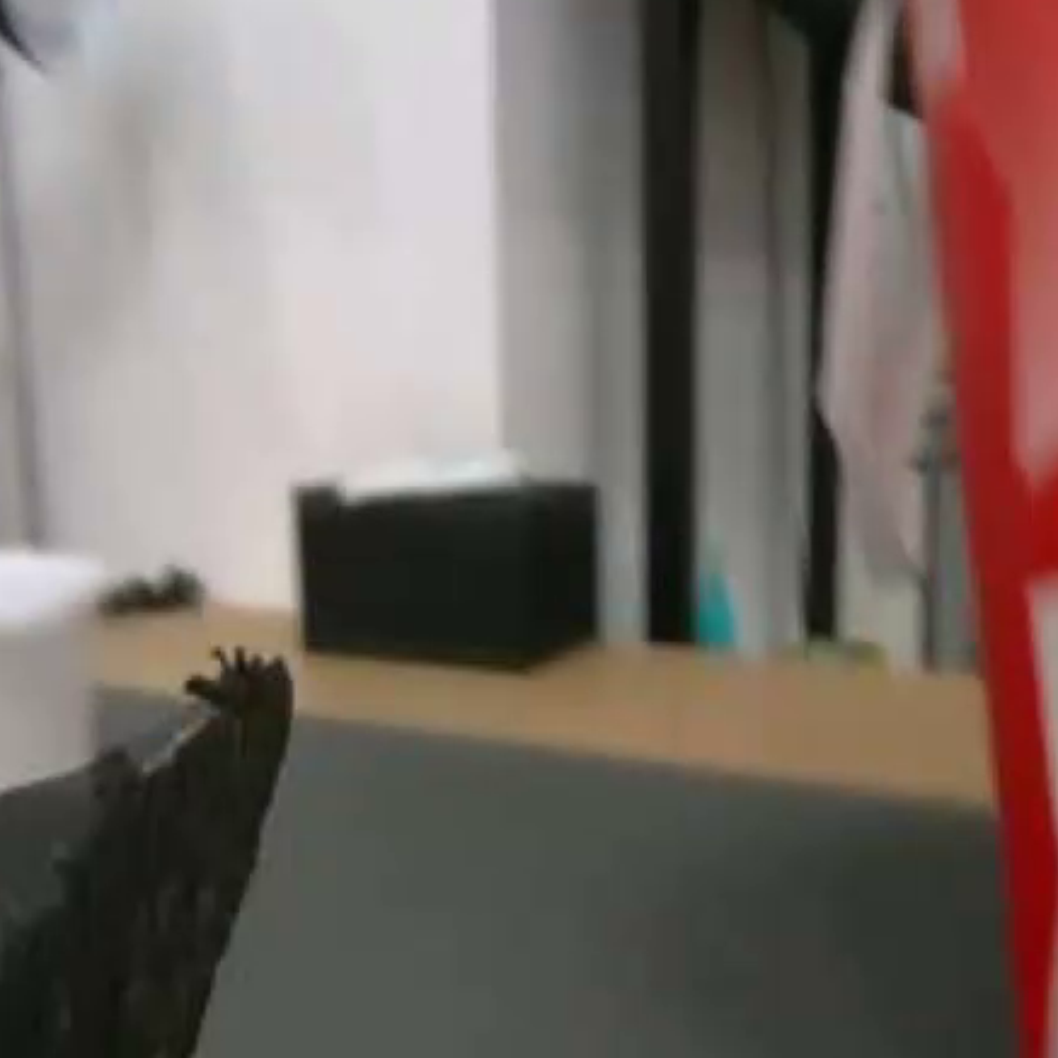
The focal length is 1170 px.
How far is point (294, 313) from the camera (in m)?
1.009
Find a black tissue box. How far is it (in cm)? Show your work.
Location: (480, 575)
Endpoints: (299, 575), (596, 575)
Apparent size = 596 − 299 = 297 px
Actual size ≈ 22.3 cm
Distance = focal length × actual size / apparent size = 1170 × 22.3 / 297 = 87.8 cm
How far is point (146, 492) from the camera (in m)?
1.092
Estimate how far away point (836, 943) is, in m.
0.467
